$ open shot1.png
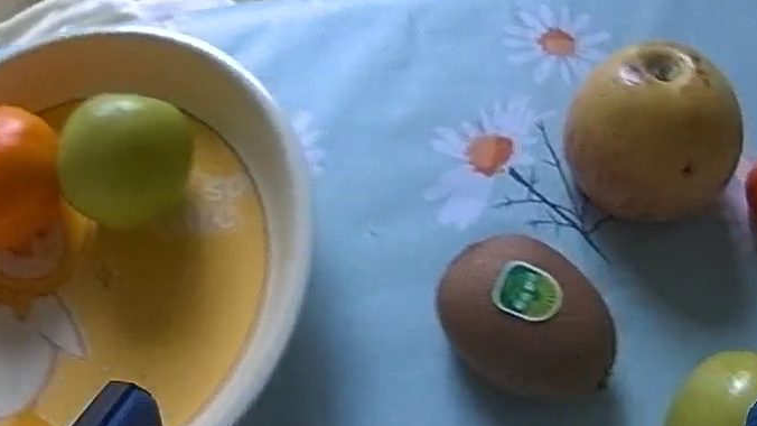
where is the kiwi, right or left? right
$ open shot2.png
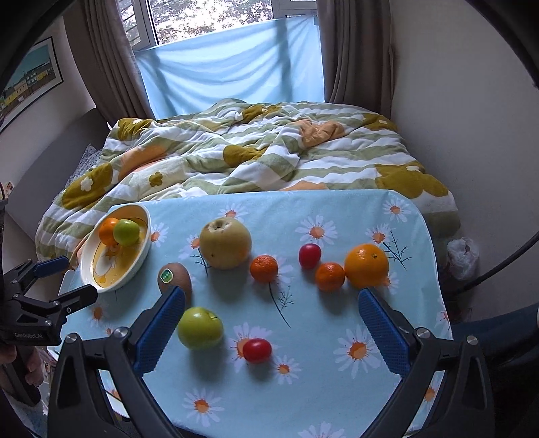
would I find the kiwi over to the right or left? left
